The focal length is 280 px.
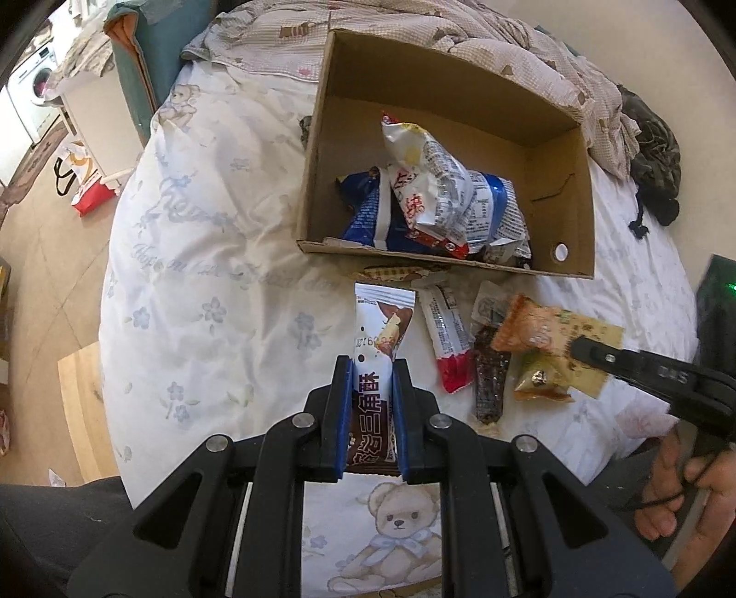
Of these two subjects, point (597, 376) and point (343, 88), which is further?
point (343, 88)

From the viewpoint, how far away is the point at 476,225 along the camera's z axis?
22.4 cm

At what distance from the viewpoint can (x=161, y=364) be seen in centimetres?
18.1

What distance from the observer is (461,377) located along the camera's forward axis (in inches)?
8.99

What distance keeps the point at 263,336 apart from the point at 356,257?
0.342 feet

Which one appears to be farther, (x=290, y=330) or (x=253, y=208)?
(x=253, y=208)

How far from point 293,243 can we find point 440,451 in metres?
0.217

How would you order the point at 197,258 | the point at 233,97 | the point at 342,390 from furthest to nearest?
the point at 233,97
the point at 197,258
the point at 342,390

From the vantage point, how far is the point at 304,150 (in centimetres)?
29.9

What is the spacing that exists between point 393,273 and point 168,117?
414 mm

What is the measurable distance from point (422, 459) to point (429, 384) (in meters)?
0.169

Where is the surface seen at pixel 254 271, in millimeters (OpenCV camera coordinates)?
(-99, -20, 228)

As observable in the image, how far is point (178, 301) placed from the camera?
20.3cm

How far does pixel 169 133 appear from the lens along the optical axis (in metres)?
0.268

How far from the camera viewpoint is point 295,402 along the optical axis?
19.8cm

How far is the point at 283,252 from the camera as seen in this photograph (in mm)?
240

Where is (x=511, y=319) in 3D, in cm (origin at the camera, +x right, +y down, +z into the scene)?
(12.0, 2.0, 21.8)
